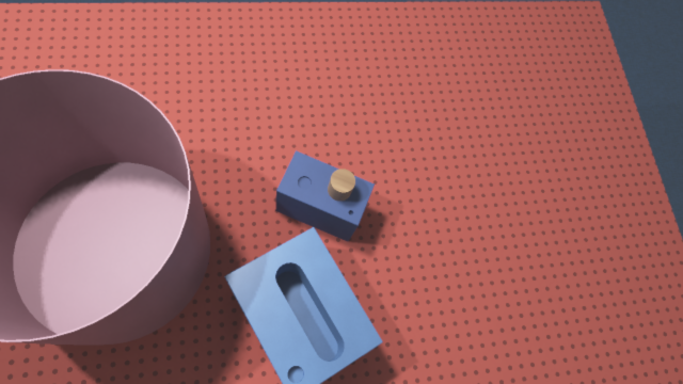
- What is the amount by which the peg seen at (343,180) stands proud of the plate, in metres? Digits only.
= 0.024
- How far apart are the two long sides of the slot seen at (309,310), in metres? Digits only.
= 0.024
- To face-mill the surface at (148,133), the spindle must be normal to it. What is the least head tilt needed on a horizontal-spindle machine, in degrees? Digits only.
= 2
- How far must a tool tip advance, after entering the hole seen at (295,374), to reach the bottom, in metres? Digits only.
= 0.008
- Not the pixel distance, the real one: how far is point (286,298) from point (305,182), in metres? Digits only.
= 0.106
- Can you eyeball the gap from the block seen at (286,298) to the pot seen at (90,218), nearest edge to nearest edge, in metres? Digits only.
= 0.025
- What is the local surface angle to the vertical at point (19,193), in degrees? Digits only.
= 2
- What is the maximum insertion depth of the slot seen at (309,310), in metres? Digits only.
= 0.041
